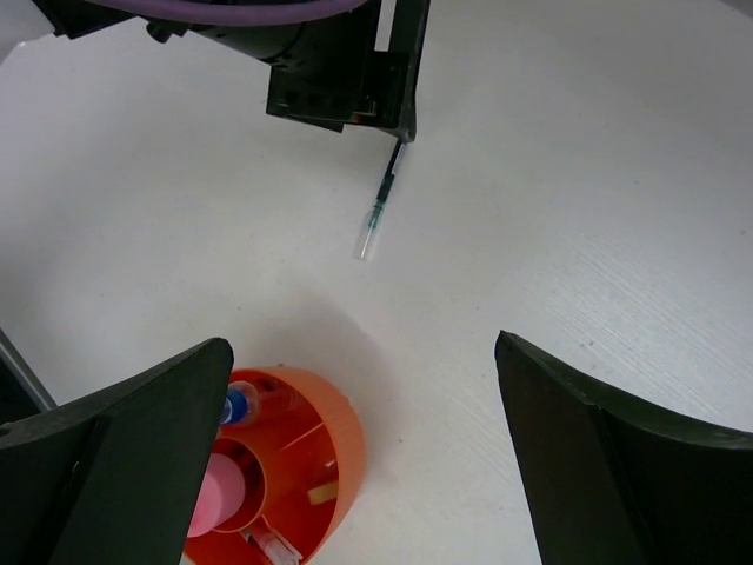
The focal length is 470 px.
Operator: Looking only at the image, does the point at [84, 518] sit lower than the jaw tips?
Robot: Yes
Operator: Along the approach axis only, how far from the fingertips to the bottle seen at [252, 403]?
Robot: Approx. 59 mm
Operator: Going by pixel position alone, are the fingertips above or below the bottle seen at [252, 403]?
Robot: Above
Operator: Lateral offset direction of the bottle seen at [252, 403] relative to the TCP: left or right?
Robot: Left
